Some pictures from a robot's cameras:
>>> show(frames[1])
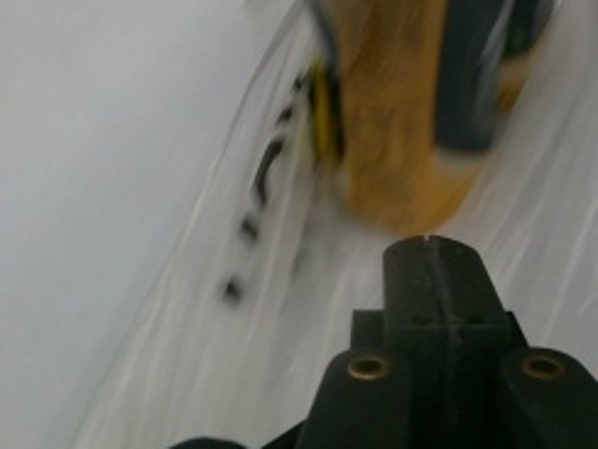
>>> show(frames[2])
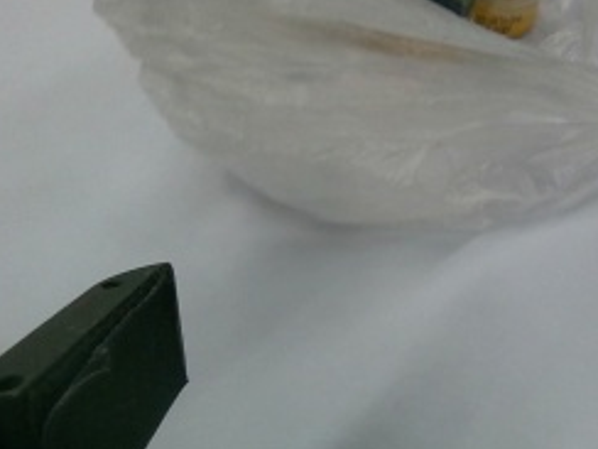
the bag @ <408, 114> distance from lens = 24.6 cm
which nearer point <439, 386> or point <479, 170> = Point <439, 386>
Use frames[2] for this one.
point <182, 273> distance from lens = 20.2 cm
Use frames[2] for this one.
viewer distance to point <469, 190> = 21.8 cm
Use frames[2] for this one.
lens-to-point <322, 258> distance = 20.1 cm
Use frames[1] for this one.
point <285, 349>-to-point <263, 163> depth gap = 4.6 cm
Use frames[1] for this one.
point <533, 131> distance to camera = 22.4 cm
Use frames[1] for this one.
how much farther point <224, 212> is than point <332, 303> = 3.0 cm
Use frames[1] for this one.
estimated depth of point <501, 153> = 21.9 cm
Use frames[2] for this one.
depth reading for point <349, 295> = 18.9 cm
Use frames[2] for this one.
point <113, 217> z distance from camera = 22.4 cm
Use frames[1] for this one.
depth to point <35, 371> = 19.8 cm
